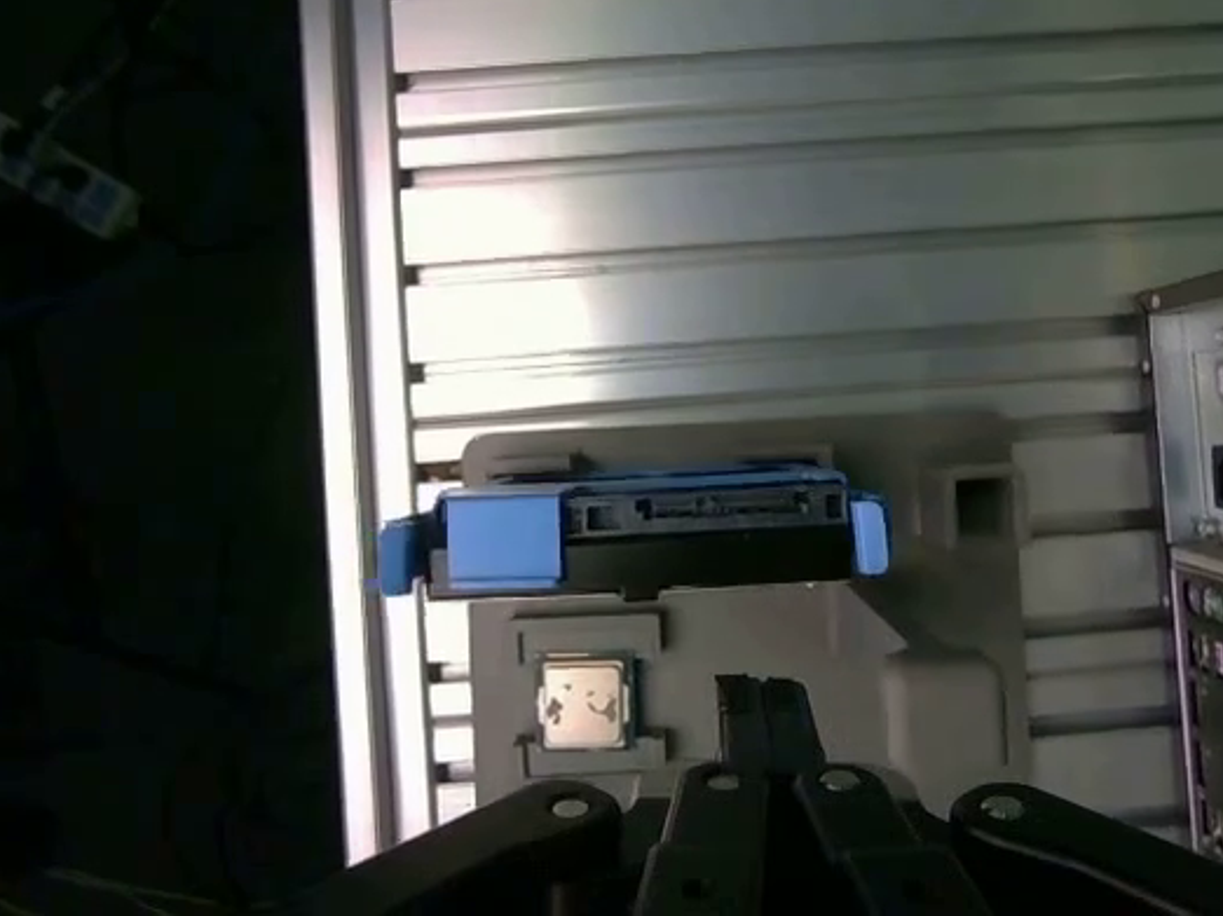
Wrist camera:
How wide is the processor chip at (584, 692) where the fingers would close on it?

3.4 cm.

